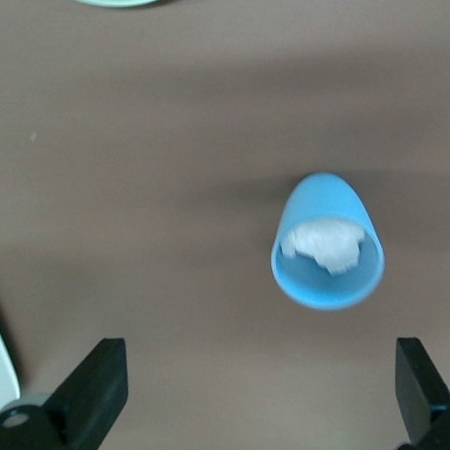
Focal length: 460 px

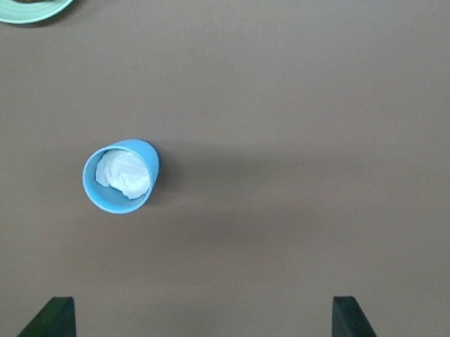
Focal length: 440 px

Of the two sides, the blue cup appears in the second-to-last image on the right.
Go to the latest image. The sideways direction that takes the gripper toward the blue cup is left.
